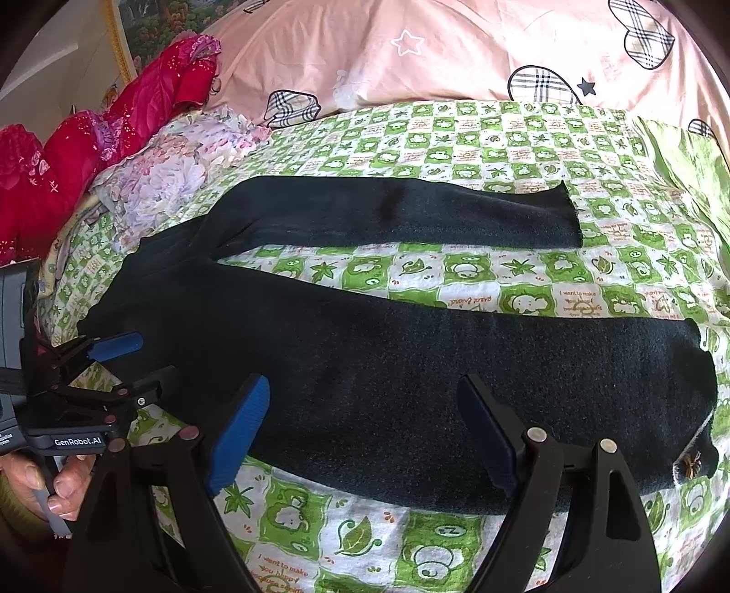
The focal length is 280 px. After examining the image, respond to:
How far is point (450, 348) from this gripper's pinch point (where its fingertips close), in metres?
0.057

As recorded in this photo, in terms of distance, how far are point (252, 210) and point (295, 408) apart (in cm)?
27.4

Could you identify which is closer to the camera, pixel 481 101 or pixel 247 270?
pixel 247 270

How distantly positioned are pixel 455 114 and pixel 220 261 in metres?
0.441

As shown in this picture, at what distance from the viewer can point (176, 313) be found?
243 millimetres

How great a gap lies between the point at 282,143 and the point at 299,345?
52.9 centimetres

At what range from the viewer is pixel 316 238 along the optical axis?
0.901ft

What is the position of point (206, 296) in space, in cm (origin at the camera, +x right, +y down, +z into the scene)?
(-15.1, -0.4, 24.5)

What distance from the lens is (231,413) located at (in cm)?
8.0

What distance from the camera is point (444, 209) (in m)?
0.248

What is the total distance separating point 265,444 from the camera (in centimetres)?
14.5

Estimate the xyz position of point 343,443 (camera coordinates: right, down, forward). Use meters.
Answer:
(-0.010, 0.077, 0.137)

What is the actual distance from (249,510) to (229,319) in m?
0.151

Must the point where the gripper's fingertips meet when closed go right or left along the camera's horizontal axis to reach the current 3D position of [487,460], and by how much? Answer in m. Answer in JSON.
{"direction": "right", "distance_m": 0.040}

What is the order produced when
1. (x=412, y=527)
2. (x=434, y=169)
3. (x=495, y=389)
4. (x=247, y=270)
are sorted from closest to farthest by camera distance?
(x=412, y=527), (x=495, y=389), (x=247, y=270), (x=434, y=169)

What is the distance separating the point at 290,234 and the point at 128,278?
29.2 cm

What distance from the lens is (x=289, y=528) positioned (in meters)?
0.114

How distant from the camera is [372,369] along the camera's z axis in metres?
0.165

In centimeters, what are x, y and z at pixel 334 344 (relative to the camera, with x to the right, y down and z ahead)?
(-1.8, 2.8, 18.3)

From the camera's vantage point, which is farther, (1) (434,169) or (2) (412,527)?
(1) (434,169)

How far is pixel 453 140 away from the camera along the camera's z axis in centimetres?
36.5

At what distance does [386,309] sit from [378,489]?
0.365ft

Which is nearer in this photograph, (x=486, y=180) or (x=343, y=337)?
(x=343, y=337)

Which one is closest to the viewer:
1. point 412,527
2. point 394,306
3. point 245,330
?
point 412,527

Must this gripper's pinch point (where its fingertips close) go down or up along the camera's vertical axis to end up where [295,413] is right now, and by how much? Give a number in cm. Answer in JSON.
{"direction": "down", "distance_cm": 3.1}

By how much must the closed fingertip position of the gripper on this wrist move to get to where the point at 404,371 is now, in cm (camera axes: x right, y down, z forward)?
(2.3, 0.4, 2.9)

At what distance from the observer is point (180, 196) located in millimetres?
502
